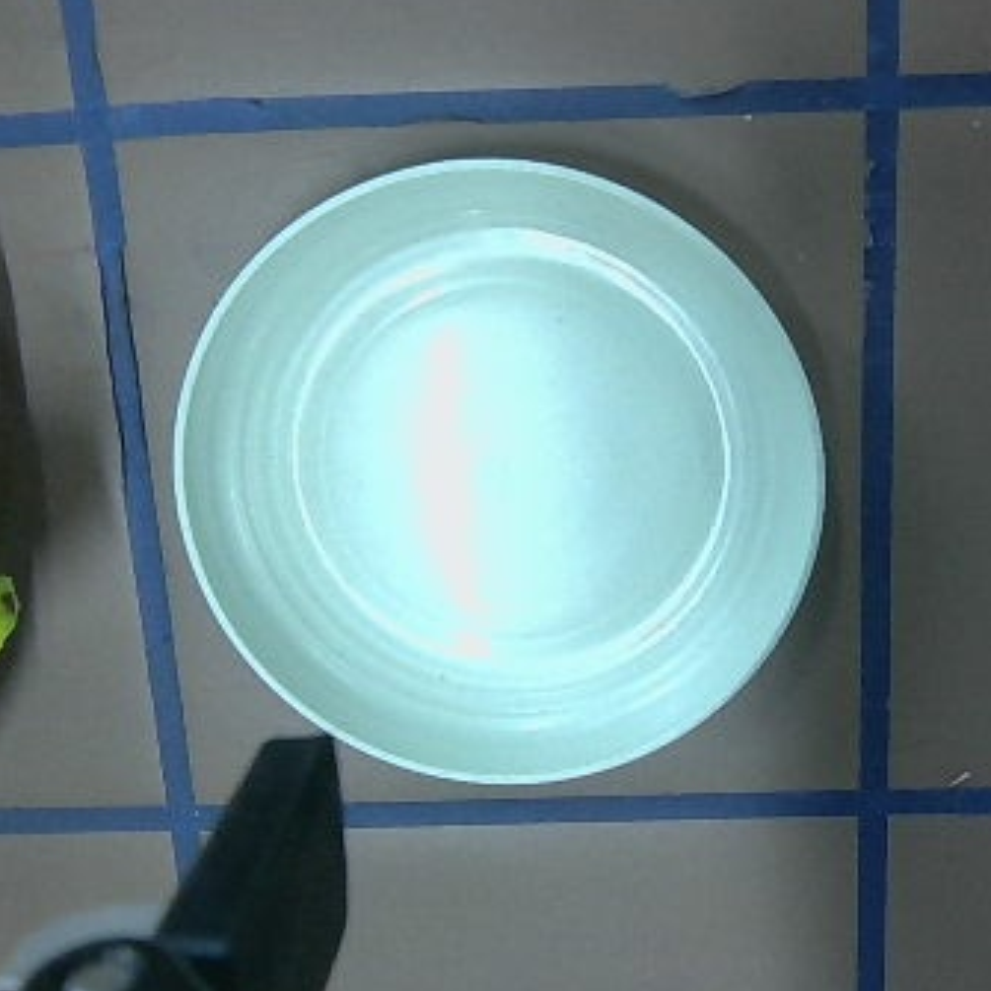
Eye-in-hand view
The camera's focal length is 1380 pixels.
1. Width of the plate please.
0.198m.
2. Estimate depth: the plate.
0.437m.
